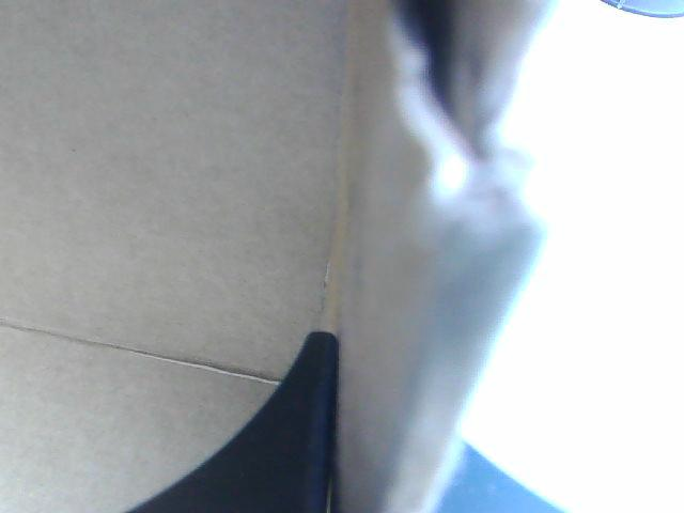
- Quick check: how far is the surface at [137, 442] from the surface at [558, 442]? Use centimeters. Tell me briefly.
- 15.9 centimetres
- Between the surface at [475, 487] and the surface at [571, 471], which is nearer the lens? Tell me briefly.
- The surface at [475, 487] is in front.
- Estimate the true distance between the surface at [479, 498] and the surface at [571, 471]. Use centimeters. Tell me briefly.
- Around 17.1 centimetres.
